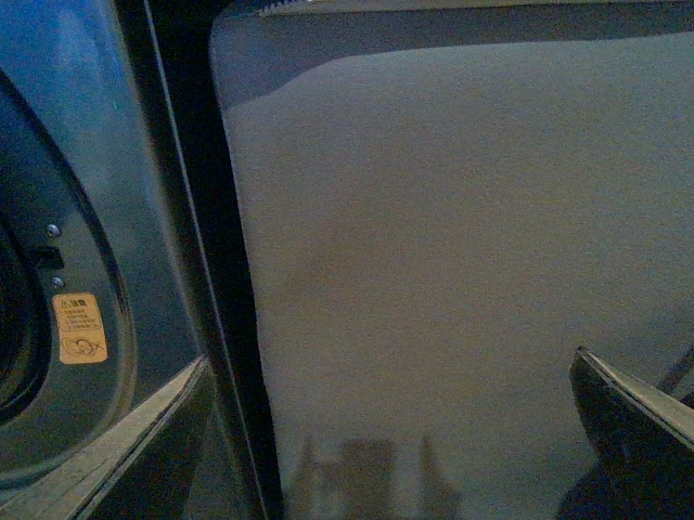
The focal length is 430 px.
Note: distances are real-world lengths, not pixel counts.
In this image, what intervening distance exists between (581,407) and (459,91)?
5.26 inches

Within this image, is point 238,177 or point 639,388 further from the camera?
point 238,177

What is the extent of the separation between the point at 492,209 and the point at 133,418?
0.588 feet

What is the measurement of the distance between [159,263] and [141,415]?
15.8 cm

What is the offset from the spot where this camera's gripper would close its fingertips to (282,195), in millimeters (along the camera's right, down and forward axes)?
(-39, -56, 110)

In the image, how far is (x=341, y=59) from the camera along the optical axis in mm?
173

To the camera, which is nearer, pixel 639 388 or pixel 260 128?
pixel 639 388

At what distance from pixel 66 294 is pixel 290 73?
0.582ft

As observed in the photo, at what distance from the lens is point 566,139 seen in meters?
0.188

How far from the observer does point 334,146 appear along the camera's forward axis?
19.4cm

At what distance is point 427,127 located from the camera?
0.187 metres

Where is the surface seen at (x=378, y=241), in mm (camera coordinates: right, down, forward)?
(16, -12, 222)

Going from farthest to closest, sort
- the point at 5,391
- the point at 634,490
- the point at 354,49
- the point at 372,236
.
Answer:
the point at 5,391 > the point at 372,236 > the point at 354,49 > the point at 634,490

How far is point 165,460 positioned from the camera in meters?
0.079

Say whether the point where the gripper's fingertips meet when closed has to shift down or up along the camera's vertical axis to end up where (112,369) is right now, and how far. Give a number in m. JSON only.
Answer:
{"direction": "down", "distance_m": 0.042}

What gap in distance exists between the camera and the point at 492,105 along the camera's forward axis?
182mm

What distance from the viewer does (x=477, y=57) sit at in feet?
0.563

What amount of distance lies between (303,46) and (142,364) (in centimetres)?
20.2

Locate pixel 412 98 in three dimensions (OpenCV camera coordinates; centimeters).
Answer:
(2.7, -7.0, 18.1)

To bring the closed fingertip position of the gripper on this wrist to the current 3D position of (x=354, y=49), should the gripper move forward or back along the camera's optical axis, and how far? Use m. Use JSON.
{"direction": "forward", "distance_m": 0.071}

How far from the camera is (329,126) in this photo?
0.188m

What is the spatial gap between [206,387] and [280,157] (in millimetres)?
128

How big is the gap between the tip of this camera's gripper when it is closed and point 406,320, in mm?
152

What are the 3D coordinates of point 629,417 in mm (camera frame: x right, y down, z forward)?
(53, 29, 80)

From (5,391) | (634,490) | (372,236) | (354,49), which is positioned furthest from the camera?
(5,391)

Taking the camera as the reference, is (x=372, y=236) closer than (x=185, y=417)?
No

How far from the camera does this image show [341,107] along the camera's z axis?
0.603 feet
